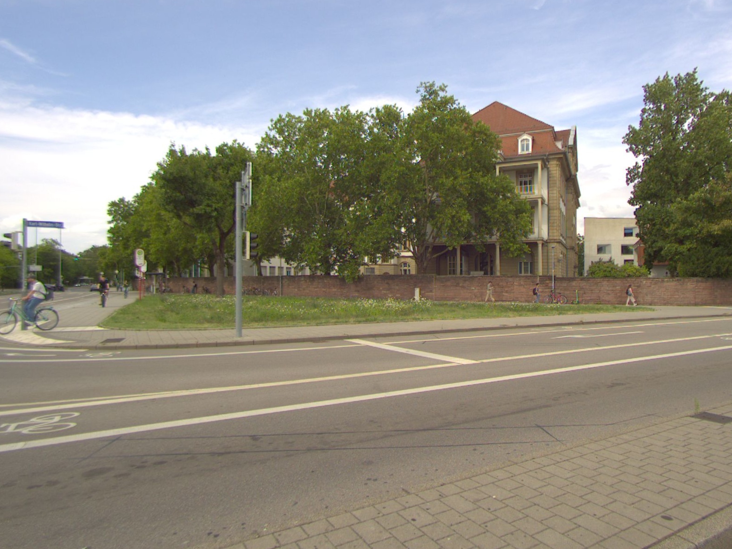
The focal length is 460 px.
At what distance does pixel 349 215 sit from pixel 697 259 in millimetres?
29818

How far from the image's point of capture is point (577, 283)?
3686cm

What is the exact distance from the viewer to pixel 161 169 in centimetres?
2802

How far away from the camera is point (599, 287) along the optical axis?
36.6 meters

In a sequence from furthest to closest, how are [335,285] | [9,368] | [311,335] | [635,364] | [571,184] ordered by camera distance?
1. [571,184]
2. [335,285]
3. [311,335]
4. [9,368]
5. [635,364]

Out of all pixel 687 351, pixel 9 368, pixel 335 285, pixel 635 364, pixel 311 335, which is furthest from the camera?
pixel 335 285

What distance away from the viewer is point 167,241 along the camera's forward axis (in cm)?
5989

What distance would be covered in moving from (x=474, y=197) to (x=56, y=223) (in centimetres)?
3091

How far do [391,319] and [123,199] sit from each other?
61.0 metres

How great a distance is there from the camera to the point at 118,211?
218 feet

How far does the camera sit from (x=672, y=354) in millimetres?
9505

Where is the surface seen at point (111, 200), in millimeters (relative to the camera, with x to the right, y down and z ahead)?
(-34863, -9836, 65861)

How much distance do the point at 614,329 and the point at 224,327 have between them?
535 inches

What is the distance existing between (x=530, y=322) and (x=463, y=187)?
19.9 metres

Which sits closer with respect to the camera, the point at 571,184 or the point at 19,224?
the point at 19,224

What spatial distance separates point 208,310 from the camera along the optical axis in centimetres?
2036

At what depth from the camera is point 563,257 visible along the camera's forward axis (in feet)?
191

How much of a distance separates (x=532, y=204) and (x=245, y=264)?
4826 cm

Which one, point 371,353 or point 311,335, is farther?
point 311,335

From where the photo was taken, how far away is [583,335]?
13.7 meters

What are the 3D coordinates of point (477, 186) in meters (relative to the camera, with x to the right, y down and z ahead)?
(9.83, -7.44, 39.49)

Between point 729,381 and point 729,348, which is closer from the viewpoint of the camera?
point 729,381

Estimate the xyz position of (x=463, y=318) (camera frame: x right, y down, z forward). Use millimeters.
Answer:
(4244, 1828, 19409)
